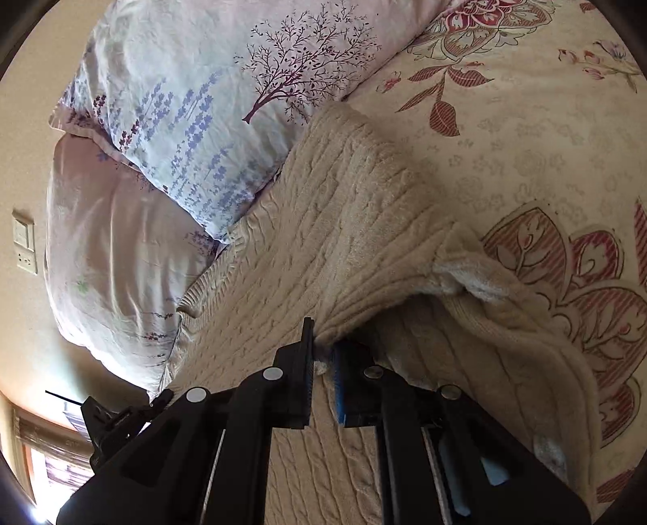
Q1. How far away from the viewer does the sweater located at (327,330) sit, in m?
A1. About 0.104m.

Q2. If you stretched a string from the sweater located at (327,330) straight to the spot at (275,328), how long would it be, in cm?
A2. About 5.1cm.

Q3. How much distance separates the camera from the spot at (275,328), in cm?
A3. About 14.3cm.

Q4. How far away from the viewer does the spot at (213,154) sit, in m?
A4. About 0.201m.

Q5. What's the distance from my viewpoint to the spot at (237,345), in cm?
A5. About 17.2cm.

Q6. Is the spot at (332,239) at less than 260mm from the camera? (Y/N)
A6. Y.

